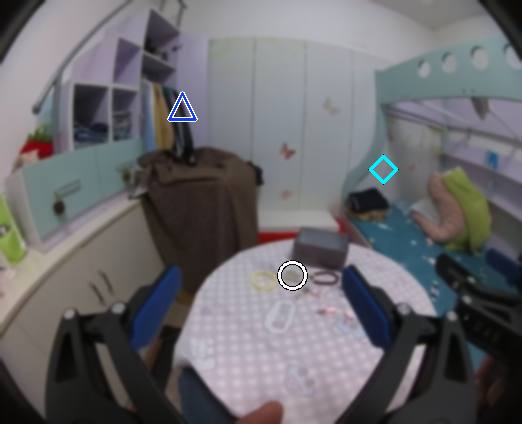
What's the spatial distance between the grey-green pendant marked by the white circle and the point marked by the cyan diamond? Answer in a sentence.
The grey-green pendant marked by the white circle and the point marked by the cyan diamond are 1.519 m apart.

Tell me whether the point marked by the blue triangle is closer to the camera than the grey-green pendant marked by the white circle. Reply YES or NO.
NO

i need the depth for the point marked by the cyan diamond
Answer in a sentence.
The z-distance from the camera to the point marked by the cyan diamond is 1.494 m.

